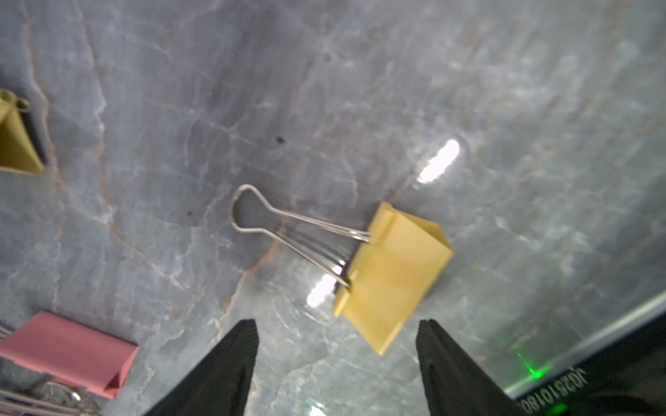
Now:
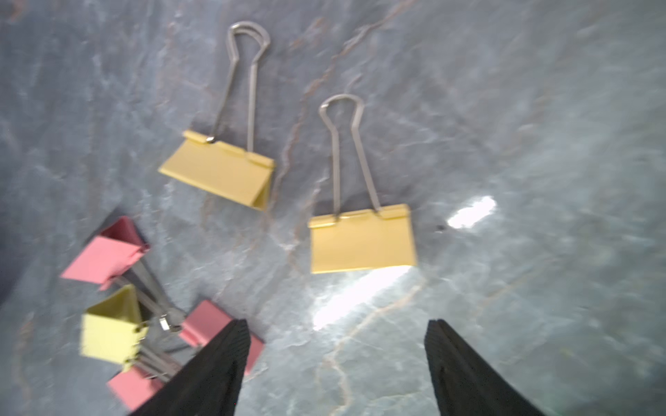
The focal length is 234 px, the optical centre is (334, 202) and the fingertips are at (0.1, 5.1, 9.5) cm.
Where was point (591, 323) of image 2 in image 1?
[498, 224]
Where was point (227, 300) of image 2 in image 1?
[69, 305]
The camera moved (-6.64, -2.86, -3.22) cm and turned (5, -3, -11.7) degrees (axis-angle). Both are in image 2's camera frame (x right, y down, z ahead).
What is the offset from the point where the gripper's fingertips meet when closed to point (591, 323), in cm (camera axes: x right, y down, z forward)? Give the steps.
Match in image 1: (498, 224)
Lens distortion: small
With the camera's turn undone = (498, 224) rotated by (-5, 3, 11.7) degrees = (510, 282)
Disparity in x = 510 − 591 = -81 px
Pixels from centre = 510 − 334 = 176 px
Depth = (focal length × move right − pixels from centre × move ahead) / disparity = (234 × (-6.64) − 176 × (-3.22)) / (-81) = (-1553.76 − (-566.72)) / (-81) = -987.04 / (-81) = 12.2 cm
Right of the camera ≈ 13.5 cm
Down from the camera ≈ 5.9 cm
From the fingertips = (right, down, depth) − fingertips = (13.5, 5.9, 12.2) − (0.1, 5.1, 9.5) = (13.4, 0.8, 2.7) cm
Between the fingers? no
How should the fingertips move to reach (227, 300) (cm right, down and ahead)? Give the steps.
Match in image 1: (69, 305)
Lens distortion: small
With the camera's turn undone = (69, 305) rotated by (-5, 3, 11.7) degrees = (71, 269)
Disparity in x = 71 − 227 = -156 px
Pixels from centre = 71 − 334 = -263 px
Depth = (focal length × move right − pixels from centre × move ahead) / disparity = (234 × (-6.64) − (-263) × (-3.22)) / (-156) = (-1553.76 − 846.86) / (-156) = -2400.62 / (-156) = 15.4 cm
Right of the camera ≈ -7.1 cm
Down from the camera ≈ 6.0 cm
From the fingertips = (right, down, depth) − fingertips = (-7.1, 6.0, 15.4) − (0.1, 5.1, 9.5) = (-7.2, 0.9, 5.9) cm
Between the fingers? no
